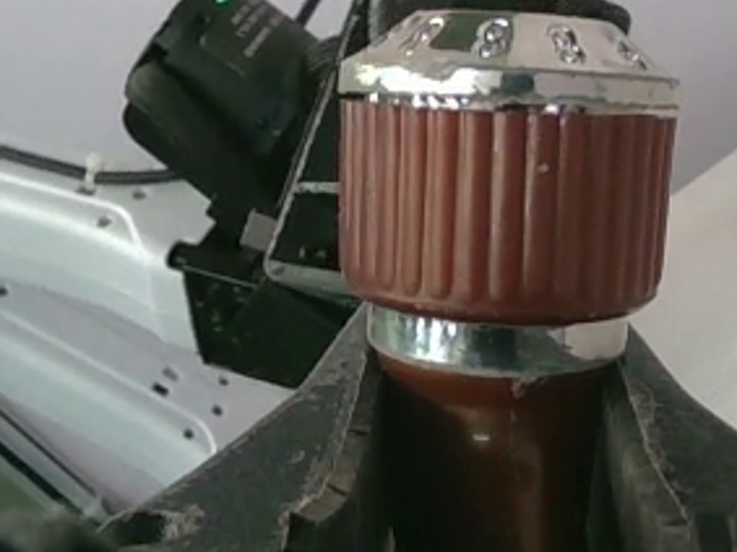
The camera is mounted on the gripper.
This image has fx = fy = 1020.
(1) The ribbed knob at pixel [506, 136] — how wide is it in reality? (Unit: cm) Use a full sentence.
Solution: From the image, the width of the ribbed knob at pixel [506, 136] is estimated at 3.7 centimeters.
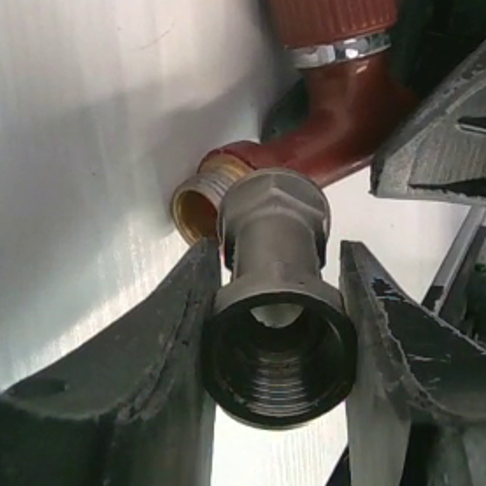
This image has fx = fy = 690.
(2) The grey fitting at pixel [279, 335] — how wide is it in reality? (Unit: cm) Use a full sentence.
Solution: From the image, the width of the grey fitting at pixel [279, 335] is estimated at 2.0 centimeters.
